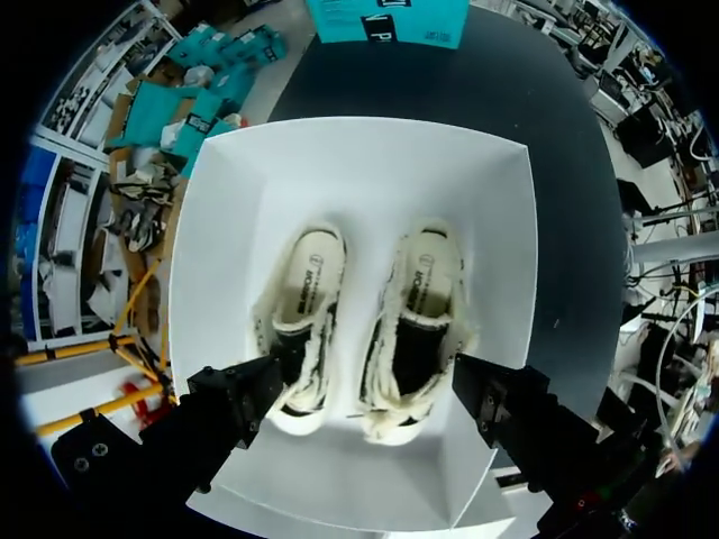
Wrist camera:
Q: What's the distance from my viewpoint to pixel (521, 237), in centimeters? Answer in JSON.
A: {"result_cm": 15.4}
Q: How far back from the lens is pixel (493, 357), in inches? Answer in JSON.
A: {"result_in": 7.1}
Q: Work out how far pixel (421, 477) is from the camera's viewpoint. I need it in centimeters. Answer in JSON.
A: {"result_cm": 22.0}
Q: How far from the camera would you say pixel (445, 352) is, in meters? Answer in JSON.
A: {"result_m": 0.207}
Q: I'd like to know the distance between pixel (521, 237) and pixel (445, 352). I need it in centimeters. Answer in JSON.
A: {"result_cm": 12.3}
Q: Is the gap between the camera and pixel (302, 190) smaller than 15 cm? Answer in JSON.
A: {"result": false}
